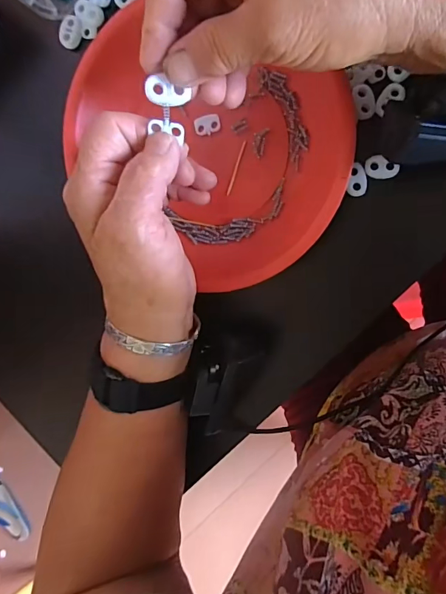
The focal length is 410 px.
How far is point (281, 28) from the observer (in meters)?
0.167

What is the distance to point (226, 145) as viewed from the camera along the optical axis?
0.961 feet

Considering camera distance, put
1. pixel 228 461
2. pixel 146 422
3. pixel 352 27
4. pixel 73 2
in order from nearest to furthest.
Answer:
pixel 352 27 < pixel 146 422 < pixel 73 2 < pixel 228 461

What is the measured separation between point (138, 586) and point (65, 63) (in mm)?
410

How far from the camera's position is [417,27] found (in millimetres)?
164

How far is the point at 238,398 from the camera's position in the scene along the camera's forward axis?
0.322m

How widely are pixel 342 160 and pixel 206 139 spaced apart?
0.102 m

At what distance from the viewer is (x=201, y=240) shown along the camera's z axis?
1.004 feet

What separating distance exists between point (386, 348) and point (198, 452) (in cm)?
22.9

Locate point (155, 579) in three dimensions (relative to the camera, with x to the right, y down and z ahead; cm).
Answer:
(-4.2, 19.7, 31.1)

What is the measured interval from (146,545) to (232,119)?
301mm

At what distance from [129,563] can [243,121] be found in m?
0.308

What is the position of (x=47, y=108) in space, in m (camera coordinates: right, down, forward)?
(-0.149, -0.169, 0.392)

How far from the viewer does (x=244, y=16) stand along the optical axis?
173 mm

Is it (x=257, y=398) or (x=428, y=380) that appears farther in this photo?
(x=257, y=398)

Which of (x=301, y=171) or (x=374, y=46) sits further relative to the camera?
(x=301, y=171)

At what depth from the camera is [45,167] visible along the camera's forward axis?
1.370 ft

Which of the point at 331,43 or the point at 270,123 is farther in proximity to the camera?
the point at 270,123

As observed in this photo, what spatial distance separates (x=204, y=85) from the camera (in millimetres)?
222

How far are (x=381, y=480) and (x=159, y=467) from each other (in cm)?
14.3

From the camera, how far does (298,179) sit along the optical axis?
0.911 ft

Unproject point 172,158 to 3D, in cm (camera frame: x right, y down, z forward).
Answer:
(-2.4, -7.3, 22.1)

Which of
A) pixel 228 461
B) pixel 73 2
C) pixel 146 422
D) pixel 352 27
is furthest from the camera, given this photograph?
pixel 228 461
